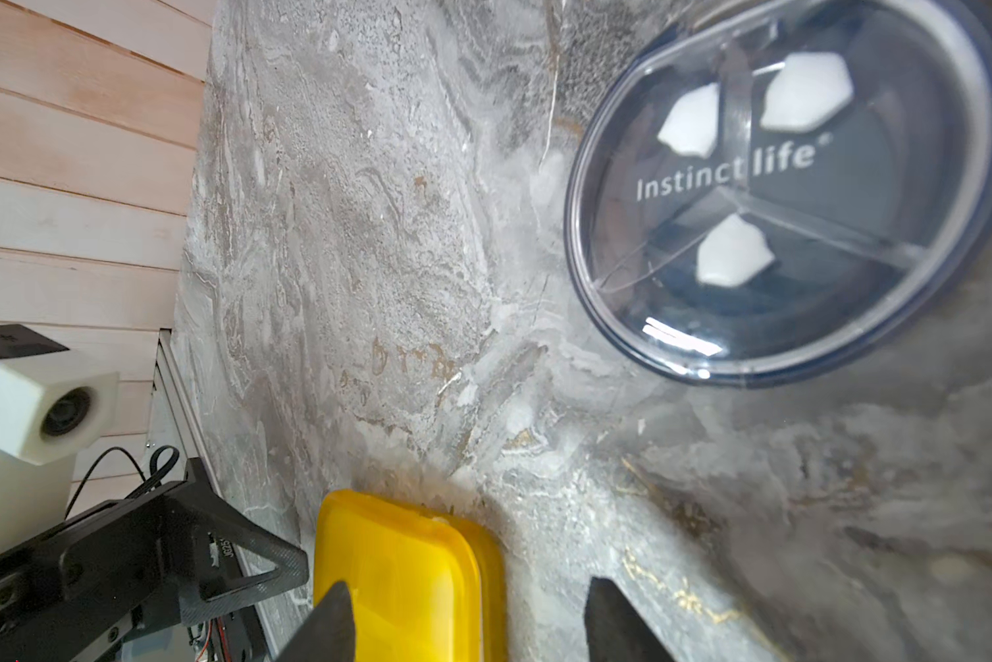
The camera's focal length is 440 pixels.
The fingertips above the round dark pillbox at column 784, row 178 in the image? no
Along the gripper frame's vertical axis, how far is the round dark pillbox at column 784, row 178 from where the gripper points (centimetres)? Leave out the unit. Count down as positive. -7.8
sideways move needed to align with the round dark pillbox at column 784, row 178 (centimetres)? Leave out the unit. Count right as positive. 5.8
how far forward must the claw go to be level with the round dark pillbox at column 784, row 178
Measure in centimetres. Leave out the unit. 2.7
